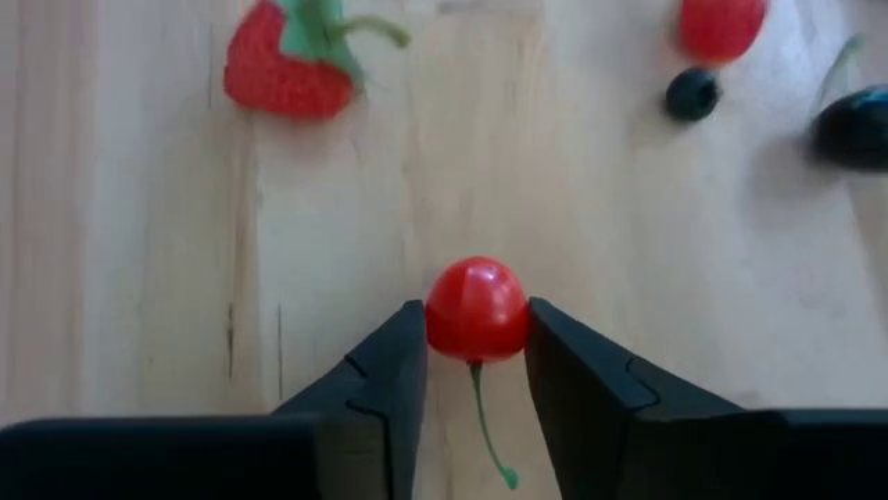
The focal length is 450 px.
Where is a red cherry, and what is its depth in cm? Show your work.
Pixel: (476, 304)
Edge pixels: (476, 257), (476, 361)
Apparent span = 361 - 257 = 104 px
True span ~ 2.3 cm
Distance from the camera = focal length * true span / apparent span = 450 * 2.3 / 104 = 10.0 cm
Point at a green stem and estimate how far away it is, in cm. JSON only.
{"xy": [507, 472], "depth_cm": 11.4}
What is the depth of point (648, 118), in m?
0.137
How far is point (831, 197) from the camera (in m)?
0.136
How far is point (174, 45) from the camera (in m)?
0.130
